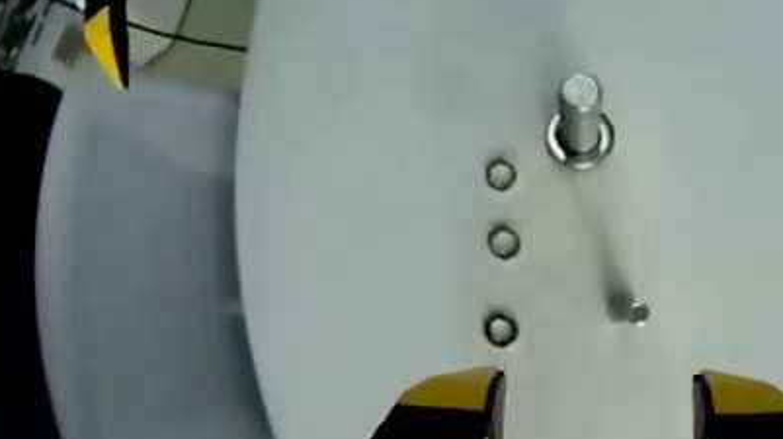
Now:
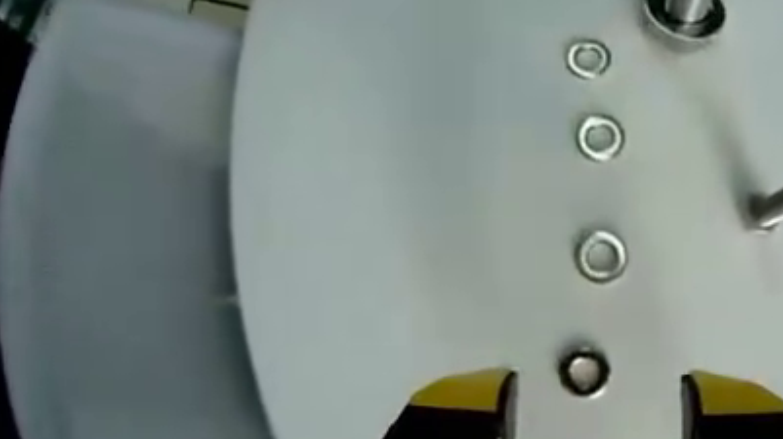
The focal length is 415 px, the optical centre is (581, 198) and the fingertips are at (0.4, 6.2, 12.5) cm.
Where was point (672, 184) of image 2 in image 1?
[557, 282]
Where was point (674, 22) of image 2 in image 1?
[569, 152]
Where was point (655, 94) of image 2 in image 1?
[551, 208]
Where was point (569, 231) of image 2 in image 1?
[478, 310]
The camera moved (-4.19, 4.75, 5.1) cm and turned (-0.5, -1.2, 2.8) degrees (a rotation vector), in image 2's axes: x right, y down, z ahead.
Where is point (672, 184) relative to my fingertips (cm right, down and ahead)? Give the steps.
Match in image 1: (557, 282)
Lens distortion: small
Corrected for the turn = (557, 282) rotated by (0.5, 1.2, -2.8) degrees = (570, 279)
Shift in x = 570 - 672 = -102 px
Pixels from centre = 570 - 581 = -11 px
Depth = (focal length × move right - pixels from centre × move ahead) / shift = (415 × (-4.19) - (-11) × 5.1) / (-102) = (-1738.85 - (-56.1)) / (-102) = -1682.75 / (-102) = 16.5 cm
Right of the camera = (x - centre x) × depth / focal length = (672 - 581) × 16.5 / 415 = 3.6 cm
Down from the camera = (y - centre y) × depth / focal length = (184 - 198) × 16.5 / 415 = -0.6 cm
Offset = (right, down, depth) - fingertips = (3.6, -0.6, 16.5) - (0.4, 6.2, 12.5) = (3.2, -6.8, 4.0) cm
Between the fingers? no
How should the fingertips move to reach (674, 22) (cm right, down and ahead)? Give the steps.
Match in image 1: (569, 152)
Lens distortion: too large to triangulate
Estimated depth ≈ 15.7 cm
Right of the camera ≈ 3.8 cm
Down from the camera ≈ -7.2 cm
Offset = (right, down, depth) - fingertips = (3.8, -7.2, 15.7) - (0.4, 6.2, 12.5) = (3.4, -13.4, 3.2) cm
Between the fingers? no
